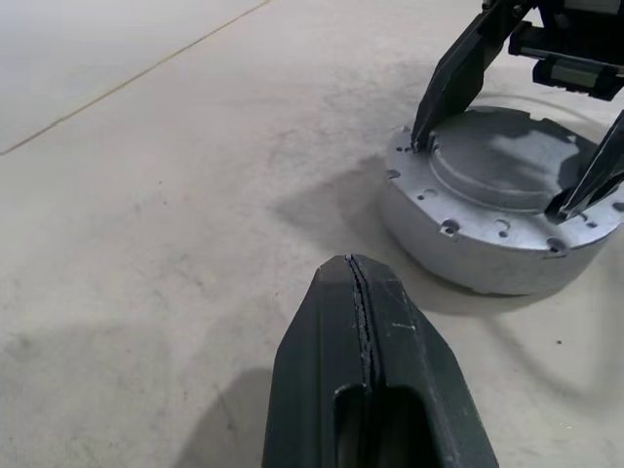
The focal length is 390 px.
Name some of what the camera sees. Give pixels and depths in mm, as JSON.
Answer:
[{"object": "lid", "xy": [507, 161], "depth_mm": 150}]

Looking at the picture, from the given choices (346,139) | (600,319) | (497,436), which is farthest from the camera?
(346,139)

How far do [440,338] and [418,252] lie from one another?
0.285 ft

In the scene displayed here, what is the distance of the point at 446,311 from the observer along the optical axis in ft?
0.468

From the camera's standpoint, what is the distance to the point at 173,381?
0.389ft

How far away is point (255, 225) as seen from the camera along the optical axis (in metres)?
0.169

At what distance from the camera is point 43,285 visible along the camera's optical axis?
5.81 inches

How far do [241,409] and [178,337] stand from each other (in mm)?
34

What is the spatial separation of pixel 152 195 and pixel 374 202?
0.347 feet

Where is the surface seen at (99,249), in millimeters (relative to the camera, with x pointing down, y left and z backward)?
(6, 88, -160)

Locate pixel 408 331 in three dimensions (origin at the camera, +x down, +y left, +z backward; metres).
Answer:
(0.016, -0.016, -0.064)

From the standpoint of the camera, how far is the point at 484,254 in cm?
13.3

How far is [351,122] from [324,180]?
61 mm

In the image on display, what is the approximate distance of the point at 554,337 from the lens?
13.5 cm

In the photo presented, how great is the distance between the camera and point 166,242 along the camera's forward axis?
16.2 cm

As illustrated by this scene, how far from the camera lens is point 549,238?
0.130 metres

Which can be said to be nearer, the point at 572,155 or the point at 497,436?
the point at 497,436

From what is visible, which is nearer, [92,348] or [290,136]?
[92,348]
